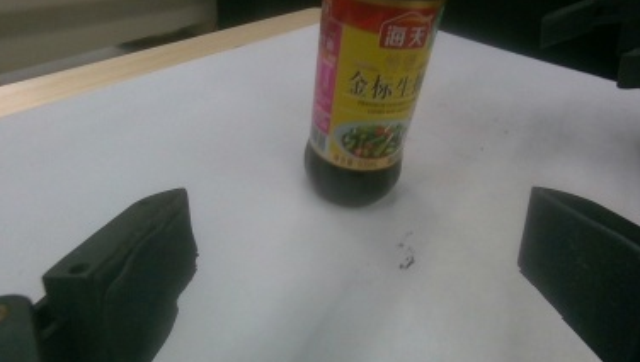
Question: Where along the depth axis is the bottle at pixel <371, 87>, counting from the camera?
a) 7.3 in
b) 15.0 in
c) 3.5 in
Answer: a

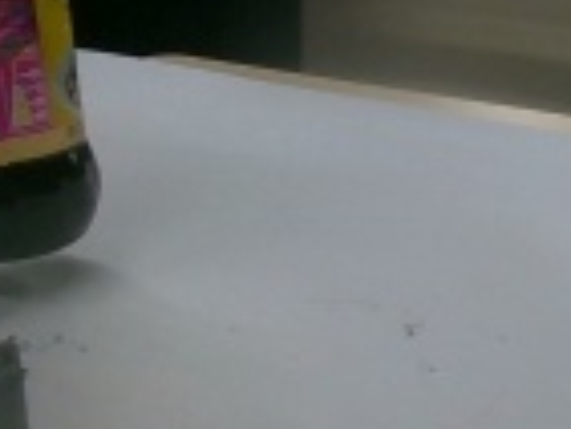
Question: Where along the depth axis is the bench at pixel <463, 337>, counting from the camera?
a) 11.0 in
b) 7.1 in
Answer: a

